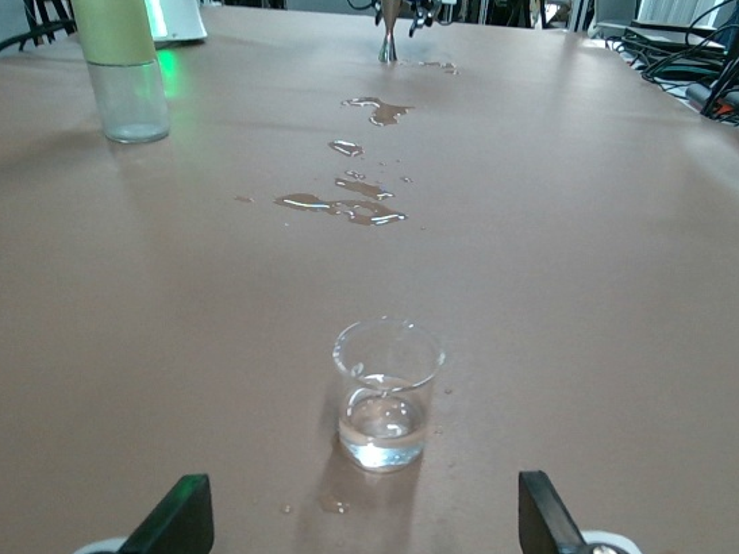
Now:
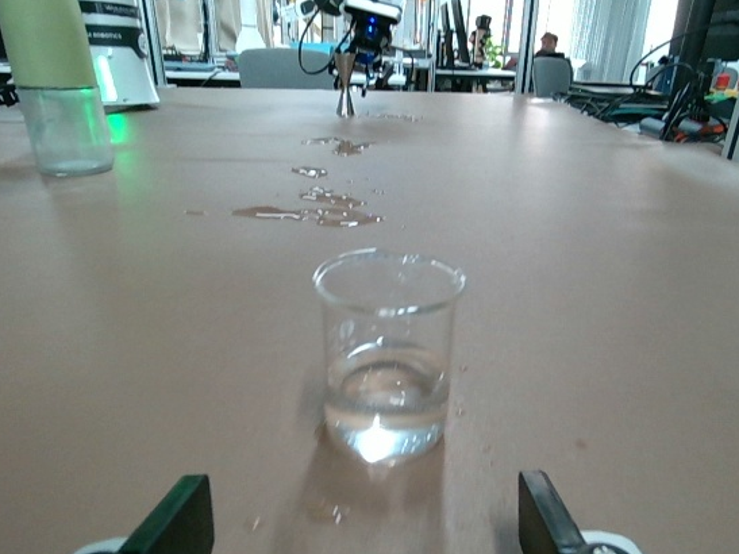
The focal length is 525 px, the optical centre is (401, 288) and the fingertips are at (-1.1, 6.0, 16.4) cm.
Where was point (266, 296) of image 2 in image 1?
[301, 304]
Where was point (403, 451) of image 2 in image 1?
[392, 463]
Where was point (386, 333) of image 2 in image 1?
[387, 373]
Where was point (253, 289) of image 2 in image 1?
[290, 295]
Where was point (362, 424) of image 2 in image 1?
[362, 442]
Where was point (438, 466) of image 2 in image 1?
[415, 476]
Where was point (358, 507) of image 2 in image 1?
[356, 502]
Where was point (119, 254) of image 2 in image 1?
[181, 248]
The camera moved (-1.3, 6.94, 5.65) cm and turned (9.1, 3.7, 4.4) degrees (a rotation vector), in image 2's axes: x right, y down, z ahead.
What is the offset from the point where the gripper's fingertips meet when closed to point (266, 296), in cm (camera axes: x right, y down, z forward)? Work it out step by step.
Same point in image 1: (301, 304)
Lens distortion: small
With the camera's turn undone = (301, 304) rotated by (-9.1, -3.7, -4.4) degrees = (268, 399)
Parallax in y = 399 - 296 = 103 px
Pixels from centre = 399 - 288 = 111 px
Depth = (focal length · move down - pixels from centre · move ahead) / parallax = (525 · 6.94 - 111 · 5.65) / 103 = (3643.5 - 627.15) / 103 = 3016.35 / 103 = 29.3 cm
Right of the camera = (x - centre x) · depth / focal length = (266 - 401) · 29.3 / 525 = -7.5 cm
Down from the camera = (y - centre y) · depth / focal length = (296 - 288) · 29.3 / 525 = 0.4 cm
From the fingertips = (right, down, depth) - fingertips = (-7.5, 0.4, 29.3) - (-1.1, 6.0, 16.4) = (-6.4, -5.6, 12.9) cm
Would closing now pinch that exact spot? no
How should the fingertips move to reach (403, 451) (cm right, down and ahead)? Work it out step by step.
Same point in image 1: (392, 463)
Lens distortion: small
With the camera's turn undone = (392, 463) rotated by (-9.1, -3.7, -4.4) degrees = (374, 564)
Parallax in y = 564 - 451 = 113 px
Pixels from centre = 564 - 288 = 276 px
Depth = (focal length · move down - pixels from centre · move ahead) / parallax = (525 · 6.94 - 276 · 5.65) / 113 = (3643.5 - 1559.4) / 113 = 2084.1 / 113 = 18.4 cm
Right of the camera = (x - centre x) · depth / focal length = (403 - 401) · 18.4 / 525 = 0.1 cm
Down from the camera = (y - centre y) · depth / focal length = (451 - 288) · 18.4 / 525 = 5.7 cm
From the fingertips = (right, down, depth) - fingertips = (0.1, 5.7, 18.4) - (-1.1, 6.0, 16.4) = (1.2, -0.3, 2.0) cm
Would closing now pinch that exact spot? no
